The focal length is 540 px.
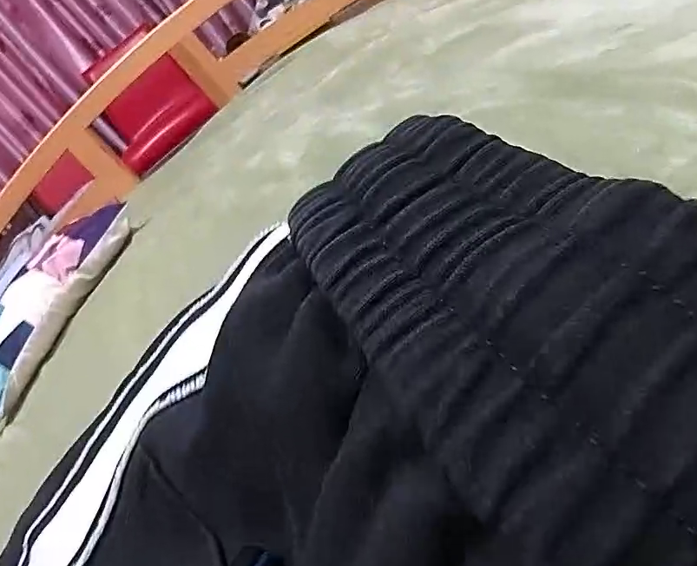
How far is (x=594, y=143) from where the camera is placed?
19.8cm

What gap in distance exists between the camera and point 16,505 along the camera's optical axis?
379 millimetres

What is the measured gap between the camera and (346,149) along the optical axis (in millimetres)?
379

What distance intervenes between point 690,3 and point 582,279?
32.0cm

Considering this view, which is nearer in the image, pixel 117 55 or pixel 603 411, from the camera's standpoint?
pixel 603 411

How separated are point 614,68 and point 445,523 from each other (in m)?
0.253

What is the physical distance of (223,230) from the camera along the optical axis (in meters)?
0.446

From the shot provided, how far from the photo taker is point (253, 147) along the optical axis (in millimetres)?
636

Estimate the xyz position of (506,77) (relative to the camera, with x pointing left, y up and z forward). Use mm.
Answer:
(-92, 134, 312)

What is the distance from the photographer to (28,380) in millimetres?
647

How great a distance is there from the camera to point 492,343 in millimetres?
87

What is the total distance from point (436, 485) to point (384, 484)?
1.2 cm

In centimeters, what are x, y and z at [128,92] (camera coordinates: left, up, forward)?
(91.1, 82.1, 198.7)

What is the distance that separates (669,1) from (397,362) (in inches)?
14.15

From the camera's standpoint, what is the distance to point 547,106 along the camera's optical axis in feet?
0.814

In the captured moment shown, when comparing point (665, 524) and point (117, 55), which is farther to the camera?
point (117, 55)

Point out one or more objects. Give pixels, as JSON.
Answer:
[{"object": "wooden bed rail", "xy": [120, 95]}]

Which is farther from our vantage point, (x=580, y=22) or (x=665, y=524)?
(x=580, y=22)
